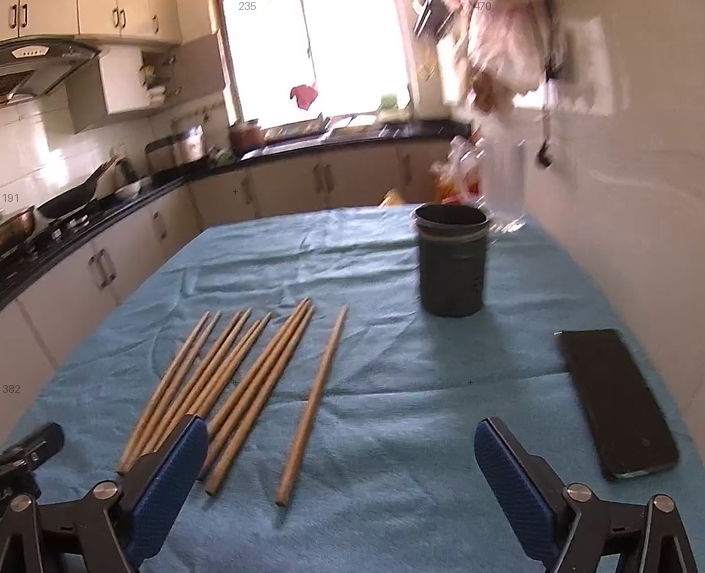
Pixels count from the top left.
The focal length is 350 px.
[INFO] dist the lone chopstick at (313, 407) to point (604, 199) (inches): 23
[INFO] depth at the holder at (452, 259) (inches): 12
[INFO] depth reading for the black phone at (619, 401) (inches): 8
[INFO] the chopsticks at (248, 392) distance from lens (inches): 11
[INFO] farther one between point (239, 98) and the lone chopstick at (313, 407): point (239, 98)
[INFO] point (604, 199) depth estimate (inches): 19
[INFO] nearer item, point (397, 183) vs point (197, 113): point (397, 183)
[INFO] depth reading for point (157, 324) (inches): 16
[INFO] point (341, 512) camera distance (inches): 7
